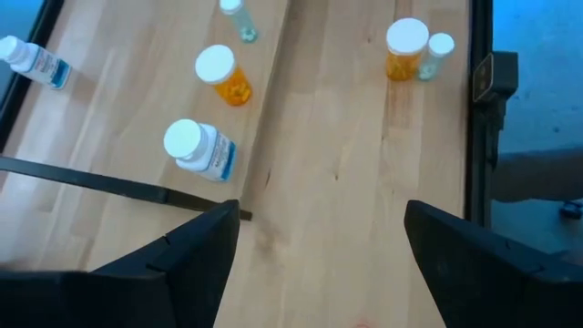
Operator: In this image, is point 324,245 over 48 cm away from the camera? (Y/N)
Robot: N.
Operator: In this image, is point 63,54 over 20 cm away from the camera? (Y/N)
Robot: Y.
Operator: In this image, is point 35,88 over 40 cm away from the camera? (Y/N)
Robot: Y.
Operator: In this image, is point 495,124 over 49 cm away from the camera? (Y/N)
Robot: N.
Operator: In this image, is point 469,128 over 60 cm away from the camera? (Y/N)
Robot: N.
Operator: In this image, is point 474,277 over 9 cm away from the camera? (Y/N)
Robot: N.
